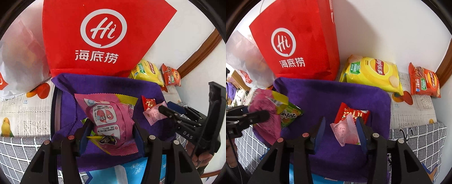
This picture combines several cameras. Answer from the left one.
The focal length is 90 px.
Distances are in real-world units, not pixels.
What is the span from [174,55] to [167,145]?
0.484 meters

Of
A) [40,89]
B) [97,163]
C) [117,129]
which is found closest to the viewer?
[117,129]

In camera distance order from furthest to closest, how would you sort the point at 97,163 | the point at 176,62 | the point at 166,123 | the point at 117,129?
the point at 176,62
the point at 166,123
the point at 97,163
the point at 117,129

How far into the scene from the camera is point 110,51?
0.167 m

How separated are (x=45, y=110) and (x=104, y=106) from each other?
0.168m

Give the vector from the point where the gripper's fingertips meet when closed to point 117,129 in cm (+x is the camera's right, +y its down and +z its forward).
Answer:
(0.7, -0.2, -4.2)

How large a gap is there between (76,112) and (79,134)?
119 millimetres

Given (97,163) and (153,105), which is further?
(153,105)

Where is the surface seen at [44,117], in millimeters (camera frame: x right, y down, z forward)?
(-159, 45, 157)

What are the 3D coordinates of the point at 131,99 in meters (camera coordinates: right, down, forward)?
(0.034, 0.002, 0.142)

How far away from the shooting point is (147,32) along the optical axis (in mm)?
128

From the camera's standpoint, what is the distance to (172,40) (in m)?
0.246

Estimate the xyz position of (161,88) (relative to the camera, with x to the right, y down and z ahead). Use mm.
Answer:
(235, -47, 358)

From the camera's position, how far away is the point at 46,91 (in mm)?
187

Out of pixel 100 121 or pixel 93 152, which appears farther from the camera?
pixel 93 152

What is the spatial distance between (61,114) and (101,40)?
0.574 ft

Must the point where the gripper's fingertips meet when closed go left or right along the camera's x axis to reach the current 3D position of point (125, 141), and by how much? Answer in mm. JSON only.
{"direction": "right", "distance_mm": 17}

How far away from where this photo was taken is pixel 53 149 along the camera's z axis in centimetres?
5.8

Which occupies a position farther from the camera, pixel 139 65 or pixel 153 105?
pixel 139 65

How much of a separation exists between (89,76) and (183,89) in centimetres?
62.6

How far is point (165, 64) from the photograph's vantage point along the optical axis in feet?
1.325

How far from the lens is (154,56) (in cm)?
33.7

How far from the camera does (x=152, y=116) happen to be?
22.4cm

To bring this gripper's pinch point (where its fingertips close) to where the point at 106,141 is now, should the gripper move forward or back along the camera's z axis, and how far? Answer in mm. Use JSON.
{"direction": "back", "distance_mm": 36}

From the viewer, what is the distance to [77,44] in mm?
135

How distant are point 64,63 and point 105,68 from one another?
101mm

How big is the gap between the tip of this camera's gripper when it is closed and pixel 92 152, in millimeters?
93
